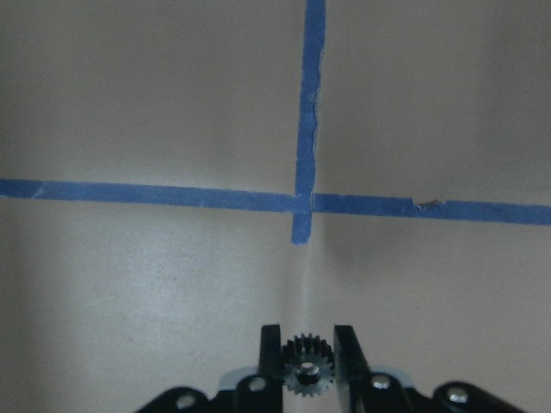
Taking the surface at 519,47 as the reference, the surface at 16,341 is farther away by 4.6 cm.
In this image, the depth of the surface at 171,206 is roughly 20.9 cm.
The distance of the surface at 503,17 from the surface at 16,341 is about 30.8 cm.
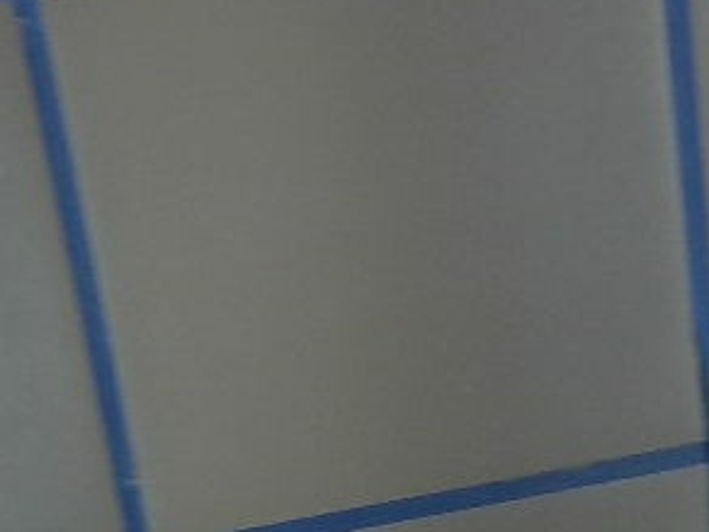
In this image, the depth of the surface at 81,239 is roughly 43.3 cm.
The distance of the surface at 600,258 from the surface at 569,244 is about 1.4 cm.
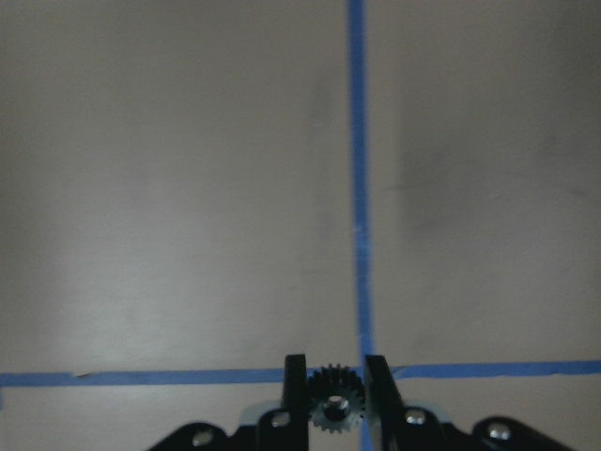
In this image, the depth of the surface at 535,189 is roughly 26.2 cm.
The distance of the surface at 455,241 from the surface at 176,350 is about 18.9 cm.
